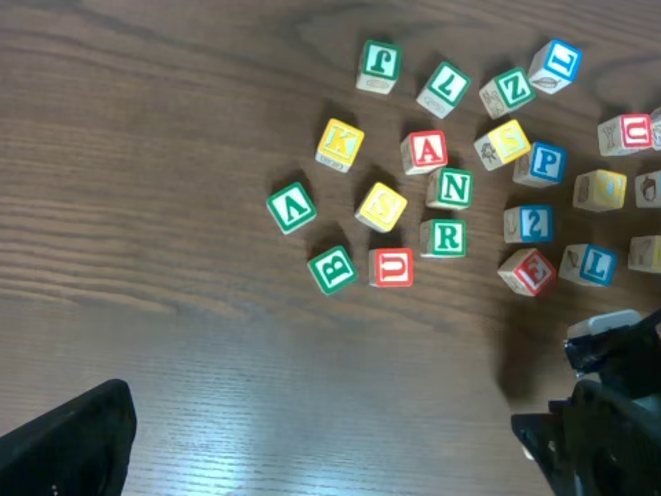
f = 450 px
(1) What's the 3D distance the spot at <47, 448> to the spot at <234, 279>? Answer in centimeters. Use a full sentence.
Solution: A string stretched from the spot at <47, 448> to the spot at <234, 279> would measure 30.6 cm.
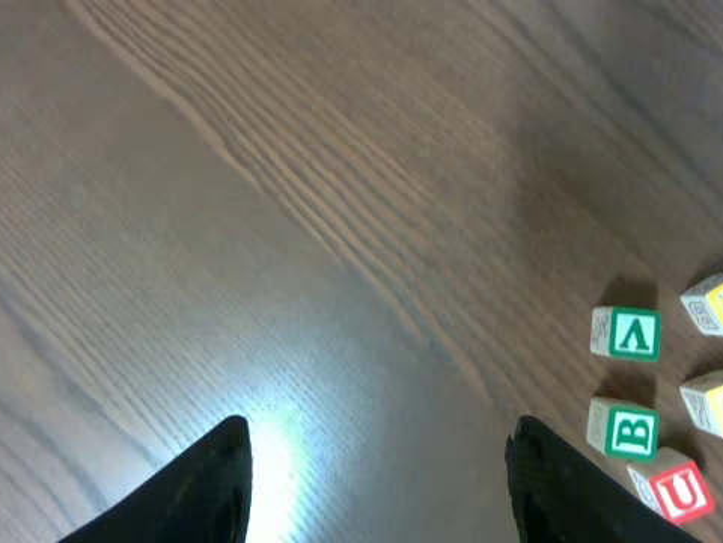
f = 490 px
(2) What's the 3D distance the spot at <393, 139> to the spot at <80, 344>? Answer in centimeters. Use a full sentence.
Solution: A string stretched from the spot at <393, 139> to the spot at <80, 344> would measure 26.8 cm.
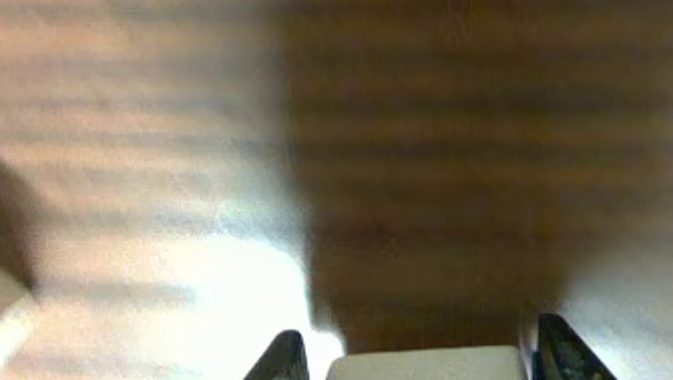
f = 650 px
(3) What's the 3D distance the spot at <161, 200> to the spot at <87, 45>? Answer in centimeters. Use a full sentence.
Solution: A string stretched from the spot at <161, 200> to the spot at <87, 45> would measure 2.5 cm.
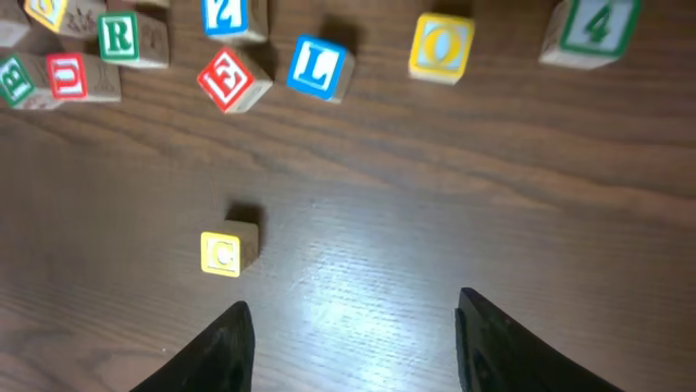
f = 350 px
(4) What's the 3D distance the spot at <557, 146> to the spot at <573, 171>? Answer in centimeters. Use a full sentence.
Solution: A string stretched from the spot at <557, 146> to the spot at <573, 171> would measure 1.9 cm.
